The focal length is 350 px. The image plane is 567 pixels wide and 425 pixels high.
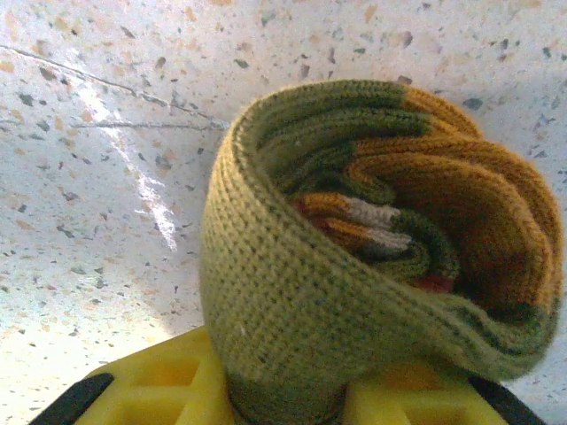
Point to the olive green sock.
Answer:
(354, 257)

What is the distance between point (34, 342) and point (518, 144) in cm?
17.0

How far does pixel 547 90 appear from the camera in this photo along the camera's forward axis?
3.15 inches

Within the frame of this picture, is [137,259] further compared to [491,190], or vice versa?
[137,259]

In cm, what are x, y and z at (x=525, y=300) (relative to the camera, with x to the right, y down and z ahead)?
(4.3, 1.6, 6.0)

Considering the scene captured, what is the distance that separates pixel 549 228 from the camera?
67 mm

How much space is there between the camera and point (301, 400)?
6.1 centimetres

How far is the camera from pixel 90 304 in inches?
4.52

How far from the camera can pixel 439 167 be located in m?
0.07

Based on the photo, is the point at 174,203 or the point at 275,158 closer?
the point at 275,158

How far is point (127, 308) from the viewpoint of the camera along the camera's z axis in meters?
0.12

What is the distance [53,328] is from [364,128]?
0.412 ft

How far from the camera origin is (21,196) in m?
0.09

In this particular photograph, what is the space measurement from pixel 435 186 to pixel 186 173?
58 mm

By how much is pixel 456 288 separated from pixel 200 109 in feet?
0.22

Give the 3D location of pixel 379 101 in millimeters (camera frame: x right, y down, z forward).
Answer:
(19, -22, 69)

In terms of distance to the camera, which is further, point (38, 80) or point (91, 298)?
point (91, 298)

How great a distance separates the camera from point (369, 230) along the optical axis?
6.7 cm
